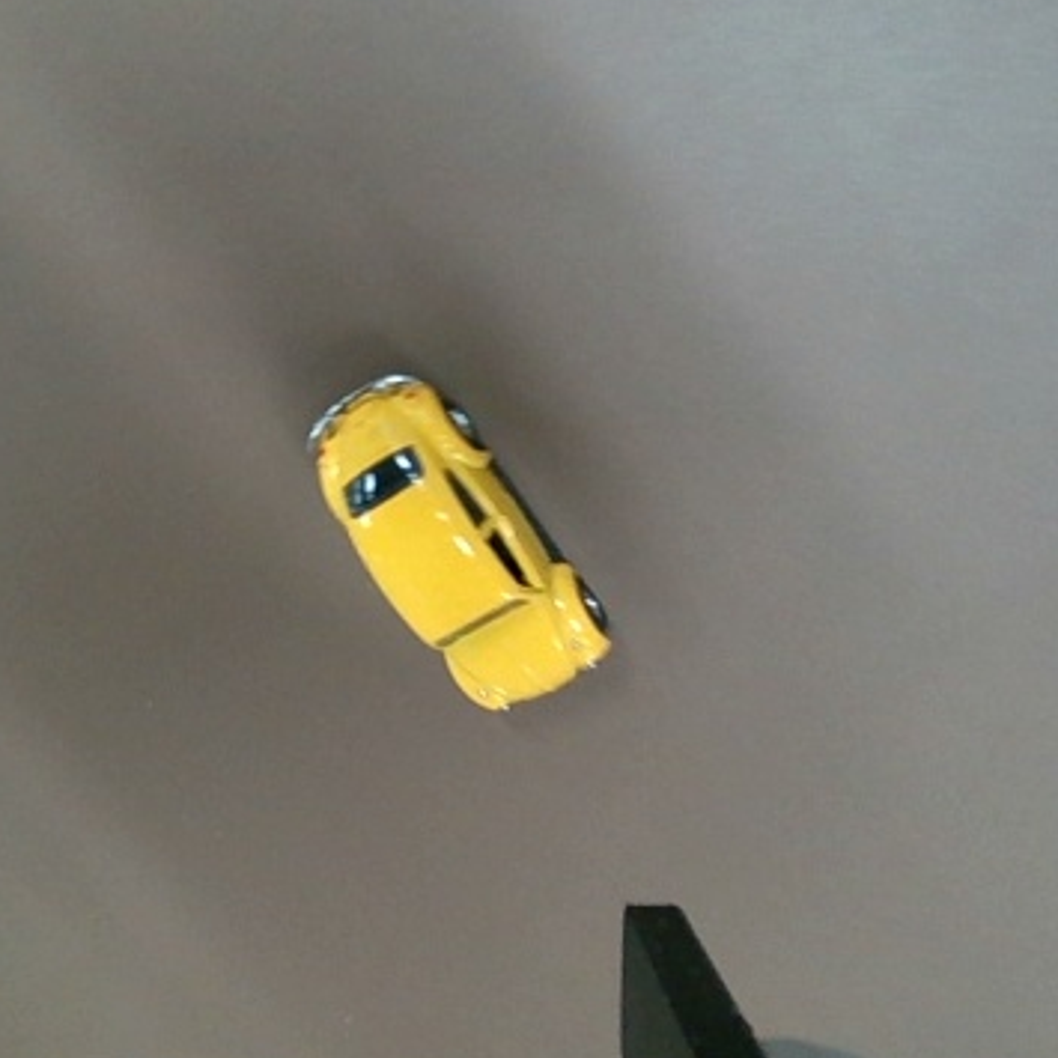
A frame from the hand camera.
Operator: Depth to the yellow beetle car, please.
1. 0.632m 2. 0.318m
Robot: 2. 0.318m
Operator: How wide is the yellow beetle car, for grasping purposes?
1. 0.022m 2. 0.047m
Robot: 2. 0.047m
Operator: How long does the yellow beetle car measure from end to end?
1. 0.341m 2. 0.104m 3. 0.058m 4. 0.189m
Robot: 2. 0.104m
